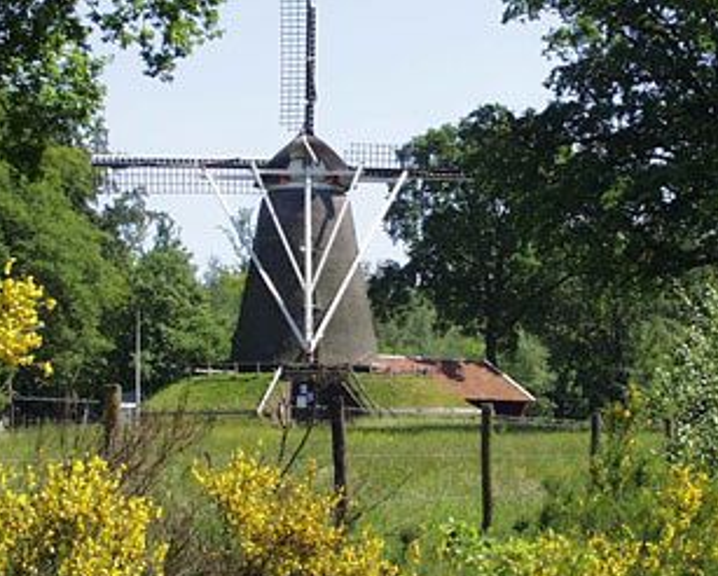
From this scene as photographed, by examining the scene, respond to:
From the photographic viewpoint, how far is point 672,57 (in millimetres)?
38930

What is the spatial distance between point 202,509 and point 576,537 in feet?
18.0

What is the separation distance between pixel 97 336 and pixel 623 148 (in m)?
35.1

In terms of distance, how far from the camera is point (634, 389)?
67.2ft

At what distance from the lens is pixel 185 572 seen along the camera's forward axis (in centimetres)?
1200

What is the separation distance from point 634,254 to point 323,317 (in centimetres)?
2247

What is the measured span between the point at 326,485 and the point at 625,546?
3458 mm

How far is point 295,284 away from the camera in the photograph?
60.8 meters

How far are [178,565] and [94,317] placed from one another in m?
57.9

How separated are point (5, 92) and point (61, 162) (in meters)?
43.2

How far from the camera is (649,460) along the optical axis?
19335mm

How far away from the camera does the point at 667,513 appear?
1770 cm

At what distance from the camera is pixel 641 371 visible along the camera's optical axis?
71870 millimetres

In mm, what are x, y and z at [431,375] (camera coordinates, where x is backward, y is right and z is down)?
(-69445, 3001, 3623)

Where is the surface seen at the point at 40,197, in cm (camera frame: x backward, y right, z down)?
(-6511, -1223, -347)

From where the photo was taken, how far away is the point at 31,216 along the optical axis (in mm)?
64825

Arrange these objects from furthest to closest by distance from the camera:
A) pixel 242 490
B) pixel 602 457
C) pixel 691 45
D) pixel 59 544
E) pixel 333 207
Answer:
pixel 333 207, pixel 691 45, pixel 602 457, pixel 242 490, pixel 59 544

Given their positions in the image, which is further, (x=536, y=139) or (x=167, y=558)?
(x=536, y=139)

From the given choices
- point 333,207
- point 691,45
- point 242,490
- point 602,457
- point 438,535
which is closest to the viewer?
point 242,490

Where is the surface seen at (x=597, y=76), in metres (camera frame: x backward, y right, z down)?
(-39.68, 5.67, -5.03)

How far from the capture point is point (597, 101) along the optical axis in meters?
40.2

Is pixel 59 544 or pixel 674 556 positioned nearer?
pixel 59 544

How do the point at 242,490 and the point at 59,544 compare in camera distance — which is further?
the point at 242,490
